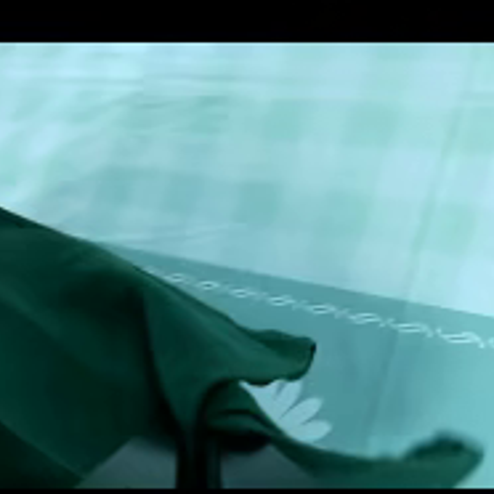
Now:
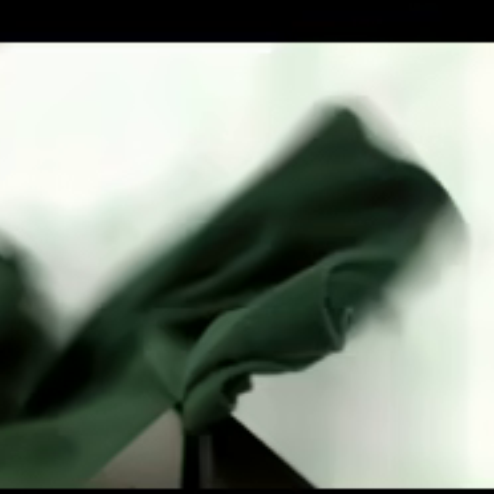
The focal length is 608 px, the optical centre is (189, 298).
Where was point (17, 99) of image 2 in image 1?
out of view
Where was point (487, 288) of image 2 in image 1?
out of view
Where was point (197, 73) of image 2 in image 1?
out of view
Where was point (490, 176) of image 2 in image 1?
out of view
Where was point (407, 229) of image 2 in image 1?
out of view
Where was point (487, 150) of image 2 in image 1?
out of view
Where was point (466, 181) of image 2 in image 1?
out of view
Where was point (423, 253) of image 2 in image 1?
out of view
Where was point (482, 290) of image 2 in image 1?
out of view
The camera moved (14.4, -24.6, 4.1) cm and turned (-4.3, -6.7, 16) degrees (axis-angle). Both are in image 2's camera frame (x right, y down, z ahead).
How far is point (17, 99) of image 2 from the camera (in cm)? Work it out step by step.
Same point in image 1: out of view, so can't triangulate
Estimated depth: about 50.4 cm
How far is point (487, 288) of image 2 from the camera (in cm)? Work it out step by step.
Same point in image 1: out of view, so can't triangulate
Estimated depth: about 31.7 cm
